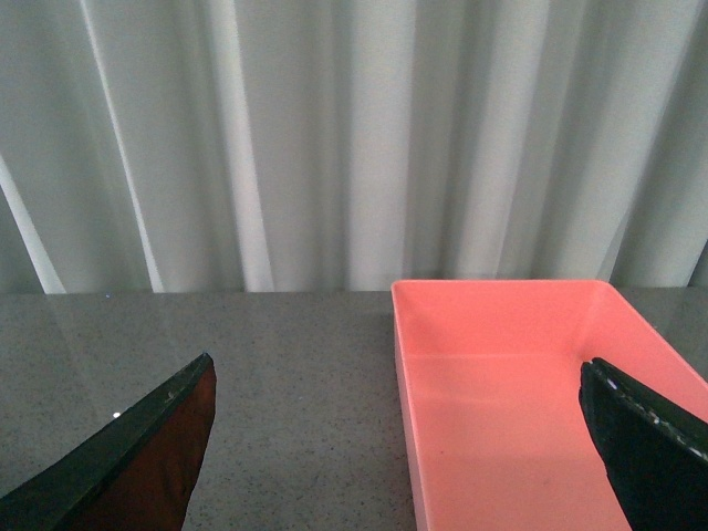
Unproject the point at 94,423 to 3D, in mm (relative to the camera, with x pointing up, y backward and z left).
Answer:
(-158, -453, 270)

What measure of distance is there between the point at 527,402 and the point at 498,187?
27.9 cm

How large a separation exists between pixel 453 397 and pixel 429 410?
34 mm

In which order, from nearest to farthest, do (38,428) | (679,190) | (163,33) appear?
(38,428) < (163,33) < (679,190)

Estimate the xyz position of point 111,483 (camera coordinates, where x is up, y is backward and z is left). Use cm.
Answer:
(-3.1, -6.4, 3.6)

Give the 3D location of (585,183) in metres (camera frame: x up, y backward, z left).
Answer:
(0.122, -0.605, -0.320)

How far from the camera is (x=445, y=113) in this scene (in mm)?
579

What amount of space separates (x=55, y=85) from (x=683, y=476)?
2.291 feet

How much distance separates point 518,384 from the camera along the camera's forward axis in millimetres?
501

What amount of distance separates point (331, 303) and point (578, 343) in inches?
13.02

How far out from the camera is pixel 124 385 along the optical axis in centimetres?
50.1

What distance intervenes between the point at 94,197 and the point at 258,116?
28.8 cm

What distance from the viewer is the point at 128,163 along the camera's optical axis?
559 millimetres

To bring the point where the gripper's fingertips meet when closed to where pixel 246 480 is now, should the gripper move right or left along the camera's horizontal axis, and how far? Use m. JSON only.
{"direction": "left", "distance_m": 0.106}

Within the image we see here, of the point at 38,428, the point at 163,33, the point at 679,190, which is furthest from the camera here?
the point at 679,190

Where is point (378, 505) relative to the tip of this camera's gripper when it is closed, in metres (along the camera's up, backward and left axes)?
(-0.177, -0.274, -0.013)

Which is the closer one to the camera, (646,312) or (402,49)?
(402,49)

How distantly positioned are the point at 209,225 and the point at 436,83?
377mm

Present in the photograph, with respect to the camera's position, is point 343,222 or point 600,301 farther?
point 343,222

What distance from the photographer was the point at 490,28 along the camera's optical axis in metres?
0.505

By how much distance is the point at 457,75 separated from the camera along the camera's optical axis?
0.553 metres

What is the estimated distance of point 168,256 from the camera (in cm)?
64.6

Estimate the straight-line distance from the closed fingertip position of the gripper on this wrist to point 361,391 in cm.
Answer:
40.7

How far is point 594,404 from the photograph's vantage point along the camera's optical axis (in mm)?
94

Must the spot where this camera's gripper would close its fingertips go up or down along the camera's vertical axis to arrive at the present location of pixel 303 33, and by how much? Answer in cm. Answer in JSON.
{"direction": "up", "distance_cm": 30.4}

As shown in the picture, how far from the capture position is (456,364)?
20.90 inches
